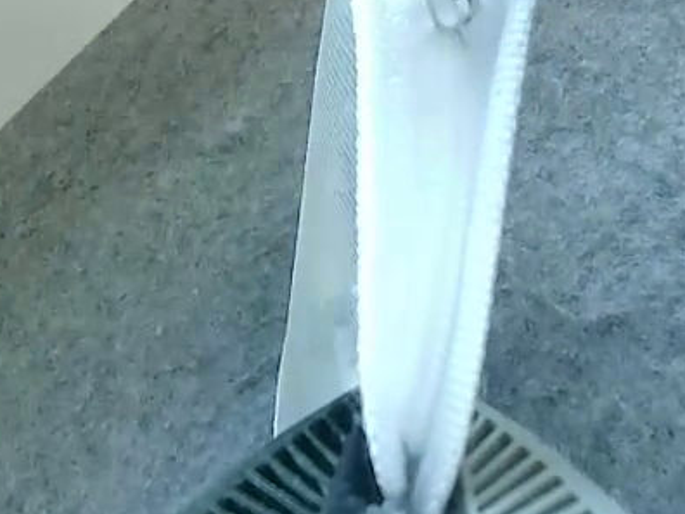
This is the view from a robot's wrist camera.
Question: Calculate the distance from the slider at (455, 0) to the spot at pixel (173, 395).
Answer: The slider at (455, 0) and the spot at pixel (173, 395) sit about 23.3cm from each other.

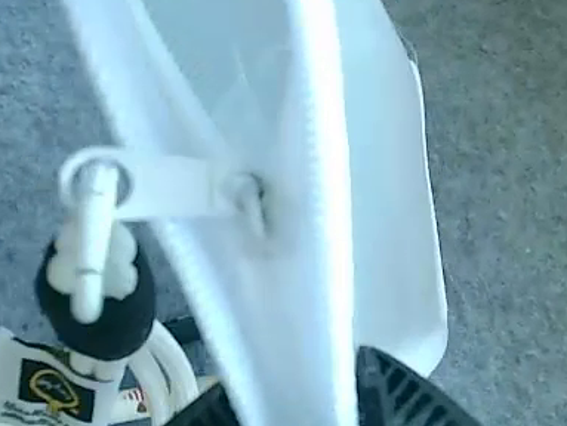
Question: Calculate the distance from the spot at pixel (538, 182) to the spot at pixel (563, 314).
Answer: The spot at pixel (538, 182) and the spot at pixel (563, 314) sit about 7.4cm from each other.

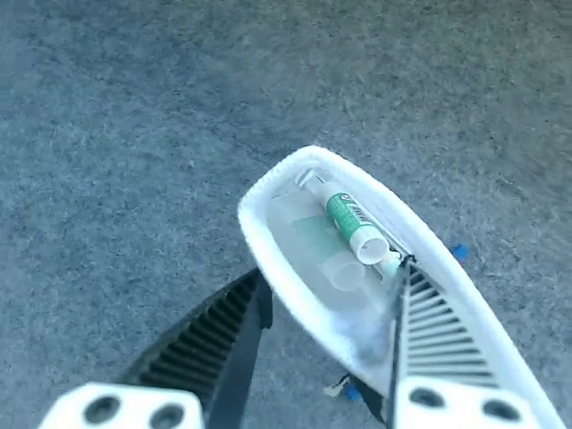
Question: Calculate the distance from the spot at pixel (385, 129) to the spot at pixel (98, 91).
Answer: The spot at pixel (385, 129) and the spot at pixel (98, 91) sit about 23.2cm from each other.

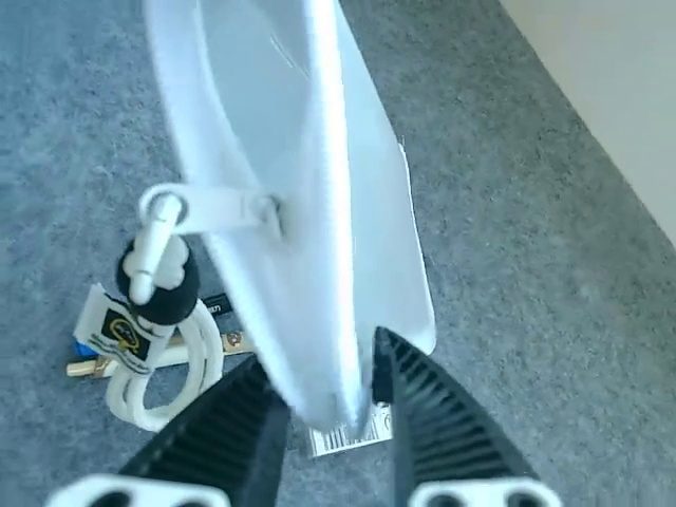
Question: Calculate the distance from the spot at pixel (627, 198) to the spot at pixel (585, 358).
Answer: The spot at pixel (627, 198) and the spot at pixel (585, 358) sit about 16.7cm from each other.

